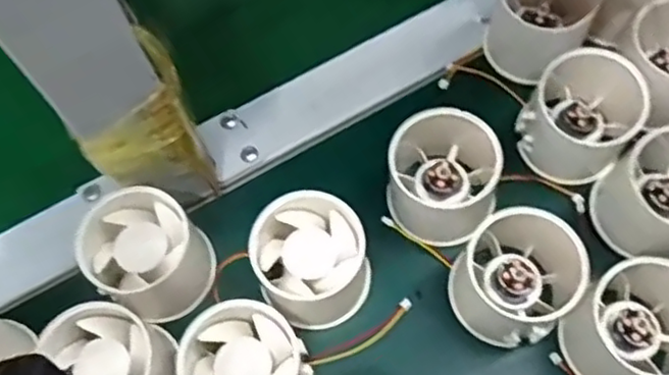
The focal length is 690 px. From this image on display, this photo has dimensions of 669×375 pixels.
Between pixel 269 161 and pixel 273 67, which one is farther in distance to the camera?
pixel 273 67

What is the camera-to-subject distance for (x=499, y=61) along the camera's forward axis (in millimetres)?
395

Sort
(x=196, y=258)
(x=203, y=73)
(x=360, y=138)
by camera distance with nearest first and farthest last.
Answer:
(x=196, y=258) → (x=360, y=138) → (x=203, y=73)

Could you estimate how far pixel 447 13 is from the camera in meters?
0.41

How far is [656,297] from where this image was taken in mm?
332

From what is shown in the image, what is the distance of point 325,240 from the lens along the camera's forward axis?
0.32 m

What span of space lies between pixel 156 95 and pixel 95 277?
0.09m

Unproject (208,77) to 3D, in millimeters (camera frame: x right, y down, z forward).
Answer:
(-82, -71, 445)

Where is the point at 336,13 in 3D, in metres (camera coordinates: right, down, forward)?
(0.001, -0.114, 0.448)

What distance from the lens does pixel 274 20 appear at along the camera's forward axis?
1.466 ft

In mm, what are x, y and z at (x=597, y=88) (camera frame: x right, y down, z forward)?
(142, -54, 371)

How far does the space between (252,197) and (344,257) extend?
81 millimetres

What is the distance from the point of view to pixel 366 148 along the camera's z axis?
38.4cm

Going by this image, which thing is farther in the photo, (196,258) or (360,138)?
(360,138)

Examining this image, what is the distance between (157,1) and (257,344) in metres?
0.23

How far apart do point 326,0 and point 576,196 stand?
0.660 feet

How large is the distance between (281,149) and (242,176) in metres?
0.03

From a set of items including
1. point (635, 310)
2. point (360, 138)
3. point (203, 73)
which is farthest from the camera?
point (203, 73)

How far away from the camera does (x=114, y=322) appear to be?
313 mm

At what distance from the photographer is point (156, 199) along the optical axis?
12.79 inches

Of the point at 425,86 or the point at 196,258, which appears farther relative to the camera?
the point at 425,86

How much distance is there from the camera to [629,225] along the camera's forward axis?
1.183 ft

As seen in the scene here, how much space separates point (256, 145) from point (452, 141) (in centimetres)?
10.8
